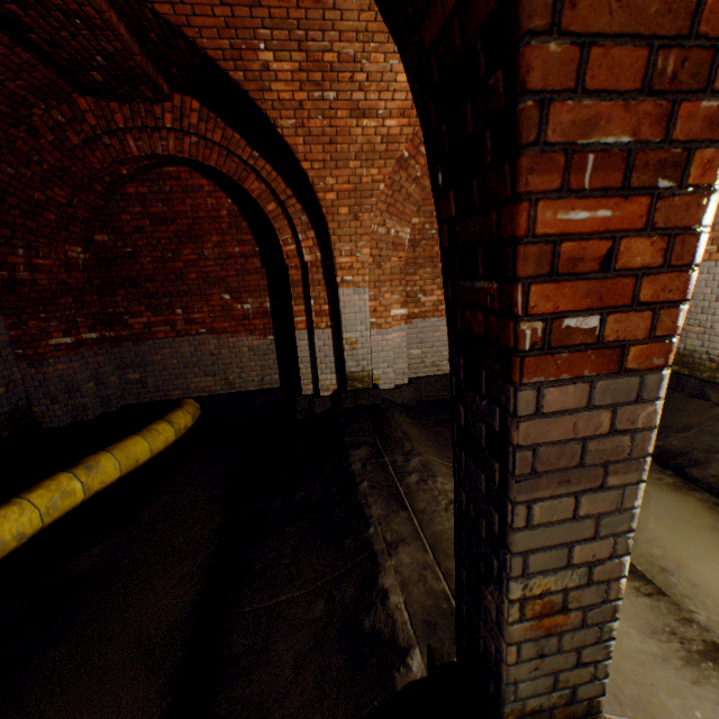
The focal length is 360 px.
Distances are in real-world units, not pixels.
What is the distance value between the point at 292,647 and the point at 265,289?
4.90m

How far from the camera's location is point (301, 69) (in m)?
3.61

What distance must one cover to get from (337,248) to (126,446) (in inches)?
149

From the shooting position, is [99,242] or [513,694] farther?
[99,242]

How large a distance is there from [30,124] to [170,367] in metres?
3.54

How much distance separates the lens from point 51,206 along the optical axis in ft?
15.6

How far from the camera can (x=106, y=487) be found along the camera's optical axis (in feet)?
13.9

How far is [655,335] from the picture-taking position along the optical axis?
97 cm

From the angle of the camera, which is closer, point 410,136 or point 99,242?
point 410,136

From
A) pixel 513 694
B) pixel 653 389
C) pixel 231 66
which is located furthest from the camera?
pixel 231 66

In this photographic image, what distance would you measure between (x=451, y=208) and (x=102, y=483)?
4.77 metres

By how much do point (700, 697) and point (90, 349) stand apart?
23.9 feet

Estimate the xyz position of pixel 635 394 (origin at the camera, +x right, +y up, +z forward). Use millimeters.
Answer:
(782, -100, 1020)

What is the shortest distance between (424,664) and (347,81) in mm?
4966

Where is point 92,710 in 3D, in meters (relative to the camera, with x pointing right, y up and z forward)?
(-1.69, -2.22, 2.28)

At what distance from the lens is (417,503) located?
129 inches

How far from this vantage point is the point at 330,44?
11.2 feet

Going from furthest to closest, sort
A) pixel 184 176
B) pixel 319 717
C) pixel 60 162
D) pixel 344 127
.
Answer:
pixel 184 176 > pixel 60 162 > pixel 344 127 > pixel 319 717

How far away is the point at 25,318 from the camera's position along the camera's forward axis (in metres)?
4.91

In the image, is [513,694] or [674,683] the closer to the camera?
[513,694]

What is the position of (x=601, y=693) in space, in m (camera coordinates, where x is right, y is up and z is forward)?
(0.92, -1.26, 1.36)

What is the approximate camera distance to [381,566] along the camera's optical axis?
2.62 meters

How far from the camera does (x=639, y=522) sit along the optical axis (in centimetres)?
352
